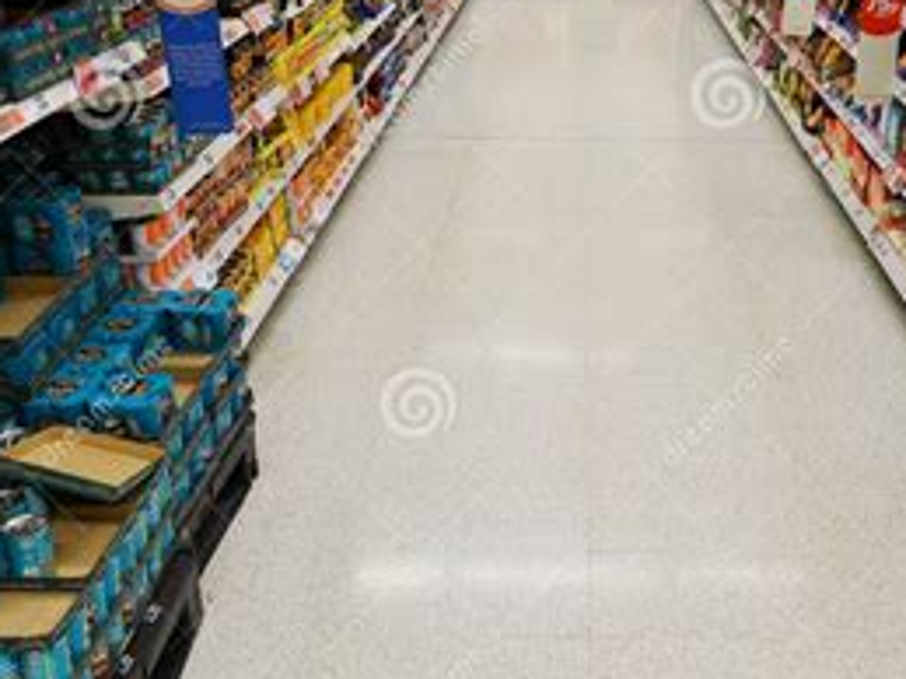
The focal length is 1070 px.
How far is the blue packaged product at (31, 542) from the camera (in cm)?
210.9
